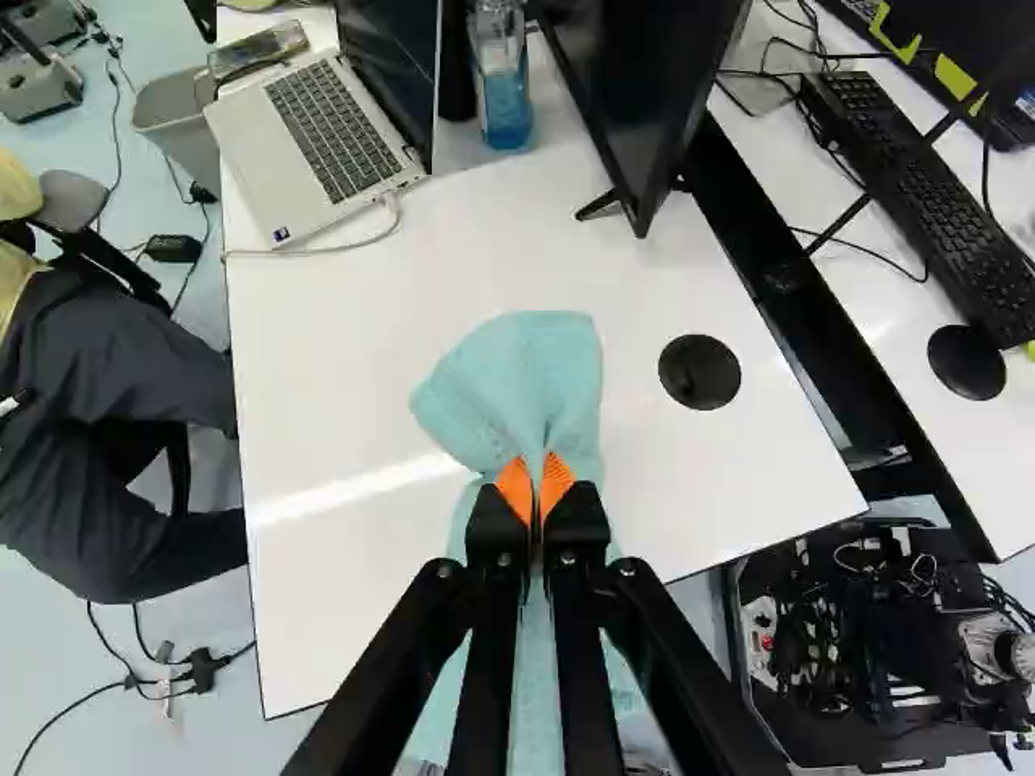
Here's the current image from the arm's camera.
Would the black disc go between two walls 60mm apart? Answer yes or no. no
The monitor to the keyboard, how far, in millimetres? 381mm
